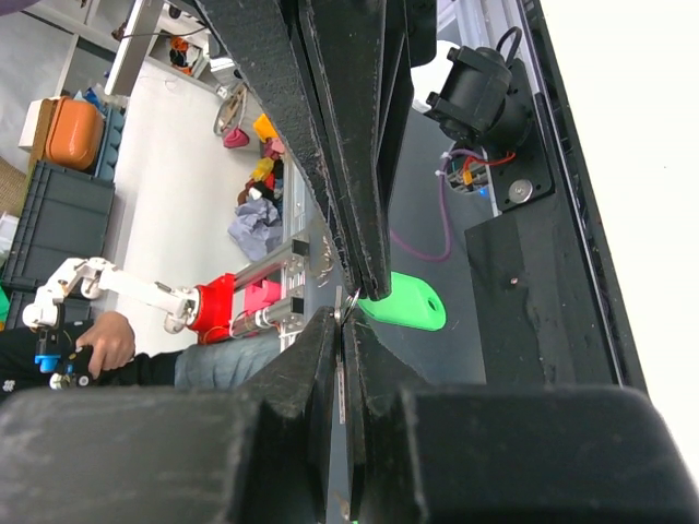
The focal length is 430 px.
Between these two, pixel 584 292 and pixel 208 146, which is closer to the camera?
pixel 584 292

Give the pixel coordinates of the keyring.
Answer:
(404, 302)

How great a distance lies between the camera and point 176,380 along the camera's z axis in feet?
3.49

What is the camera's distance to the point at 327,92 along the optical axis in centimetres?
10.2

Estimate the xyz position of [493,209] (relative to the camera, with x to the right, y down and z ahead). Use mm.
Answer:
(183, -65, 539)

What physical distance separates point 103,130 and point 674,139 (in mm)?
2648

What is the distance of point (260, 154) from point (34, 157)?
1.31 meters

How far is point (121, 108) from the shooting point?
2546 mm

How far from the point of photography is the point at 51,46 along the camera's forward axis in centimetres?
261.7

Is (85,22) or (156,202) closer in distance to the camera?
(156,202)

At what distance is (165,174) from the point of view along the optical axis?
8.296 feet

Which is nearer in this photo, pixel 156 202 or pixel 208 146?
pixel 156 202

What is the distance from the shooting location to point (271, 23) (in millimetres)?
95

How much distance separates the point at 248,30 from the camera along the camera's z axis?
0.313 ft

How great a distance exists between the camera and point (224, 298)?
1033mm

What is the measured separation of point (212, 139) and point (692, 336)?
9.409 feet

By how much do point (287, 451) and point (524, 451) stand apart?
27mm

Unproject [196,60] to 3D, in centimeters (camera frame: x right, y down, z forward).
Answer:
(-100.4, -132.8, 283.0)
